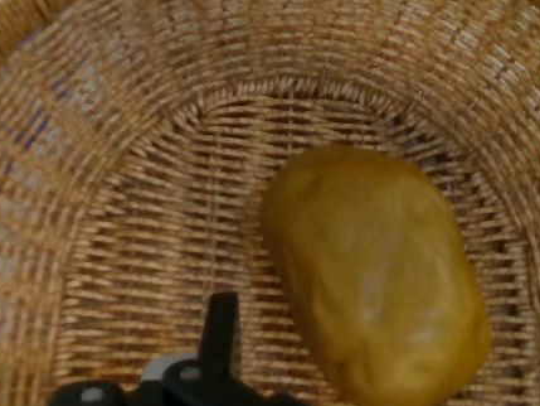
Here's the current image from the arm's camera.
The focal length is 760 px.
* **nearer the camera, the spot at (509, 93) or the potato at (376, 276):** the potato at (376, 276)
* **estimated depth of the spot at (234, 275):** 0.29 metres
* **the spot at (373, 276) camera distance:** 0.23 metres
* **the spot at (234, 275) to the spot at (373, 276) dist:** 0.07 metres
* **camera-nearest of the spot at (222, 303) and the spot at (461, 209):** the spot at (222, 303)
